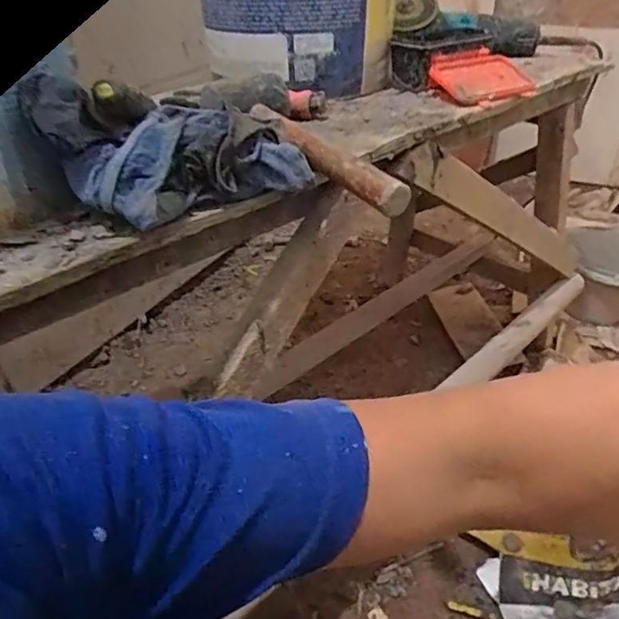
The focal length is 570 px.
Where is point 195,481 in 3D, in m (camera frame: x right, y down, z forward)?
(-0.048, 0.072, 0.241)

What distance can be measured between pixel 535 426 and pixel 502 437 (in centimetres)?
1.5

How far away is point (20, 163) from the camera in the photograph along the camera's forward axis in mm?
435

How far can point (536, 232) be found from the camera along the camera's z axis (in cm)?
93.1

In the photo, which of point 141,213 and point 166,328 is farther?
point 166,328

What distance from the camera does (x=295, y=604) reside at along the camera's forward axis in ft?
2.805

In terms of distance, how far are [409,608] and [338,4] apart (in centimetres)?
81.9

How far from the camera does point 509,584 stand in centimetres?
85.3

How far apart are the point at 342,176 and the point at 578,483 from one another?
324mm

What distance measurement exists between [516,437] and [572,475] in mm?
31

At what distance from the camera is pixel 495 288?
152.0 centimetres

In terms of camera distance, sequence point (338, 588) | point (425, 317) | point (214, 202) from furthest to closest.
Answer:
point (425, 317)
point (338, 588)
point (214, 202)

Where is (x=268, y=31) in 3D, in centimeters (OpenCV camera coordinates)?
(-5.2, -35.2, 72.6)

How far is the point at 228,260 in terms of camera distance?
5.620 ft

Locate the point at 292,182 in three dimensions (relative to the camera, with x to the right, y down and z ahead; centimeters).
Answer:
(-1.5, -11.2, 50.5)

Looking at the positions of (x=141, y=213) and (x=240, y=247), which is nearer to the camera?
(x=141, y=213)

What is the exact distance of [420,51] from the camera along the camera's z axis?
29.08 inches

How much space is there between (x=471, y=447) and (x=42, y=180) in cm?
37.3

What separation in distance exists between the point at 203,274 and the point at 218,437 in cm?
138.8

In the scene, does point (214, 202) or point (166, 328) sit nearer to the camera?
point (214, 202)

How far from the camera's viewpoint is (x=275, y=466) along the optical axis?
0.249 meters

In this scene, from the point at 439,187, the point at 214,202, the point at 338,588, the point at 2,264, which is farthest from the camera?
the point at 338,588

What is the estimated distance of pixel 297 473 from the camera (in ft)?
0.814
